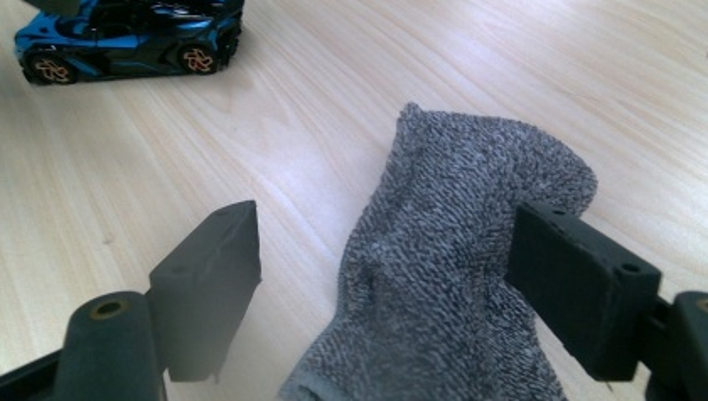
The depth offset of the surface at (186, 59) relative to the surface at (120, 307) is 16.4 centimetres.
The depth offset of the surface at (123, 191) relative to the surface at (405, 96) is -3.1 centimetres.
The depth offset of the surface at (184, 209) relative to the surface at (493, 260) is 6.9 centimetres.
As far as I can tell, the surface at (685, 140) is 20.2 centimetres from the camera.
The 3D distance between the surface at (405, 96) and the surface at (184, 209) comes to 14.0 centimetres.
